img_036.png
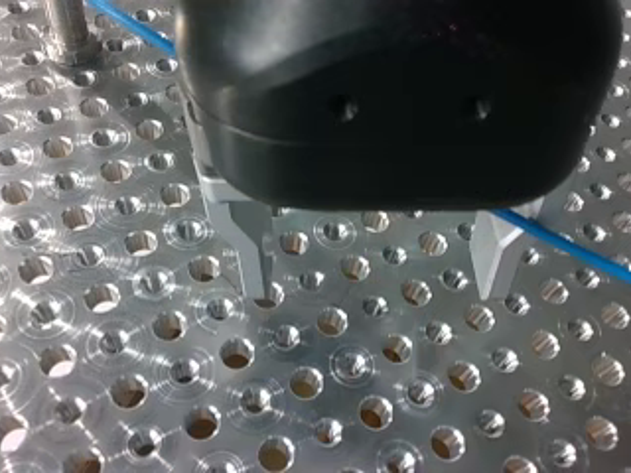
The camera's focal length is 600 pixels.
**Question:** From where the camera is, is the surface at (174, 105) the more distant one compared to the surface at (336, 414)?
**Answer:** Yes.

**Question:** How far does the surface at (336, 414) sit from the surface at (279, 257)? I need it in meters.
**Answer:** 0.050

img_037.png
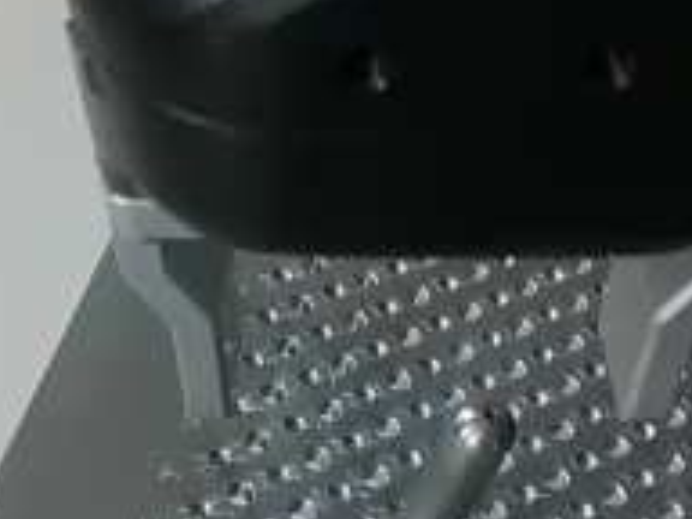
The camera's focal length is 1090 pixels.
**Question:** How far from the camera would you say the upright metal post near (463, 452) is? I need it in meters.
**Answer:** 0.185

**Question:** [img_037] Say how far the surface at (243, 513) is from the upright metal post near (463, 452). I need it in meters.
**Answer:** 0.165

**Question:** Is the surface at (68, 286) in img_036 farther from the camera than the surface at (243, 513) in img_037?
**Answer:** No.

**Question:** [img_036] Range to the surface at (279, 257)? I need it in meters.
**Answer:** 0.181

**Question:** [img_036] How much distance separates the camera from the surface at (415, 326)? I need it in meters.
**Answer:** 0.174

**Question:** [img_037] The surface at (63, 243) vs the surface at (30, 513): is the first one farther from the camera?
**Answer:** Yes.

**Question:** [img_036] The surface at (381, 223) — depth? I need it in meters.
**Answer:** 0.193

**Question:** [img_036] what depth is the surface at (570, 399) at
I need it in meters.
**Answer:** 0.168

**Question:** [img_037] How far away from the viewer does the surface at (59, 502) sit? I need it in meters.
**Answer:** 0.326

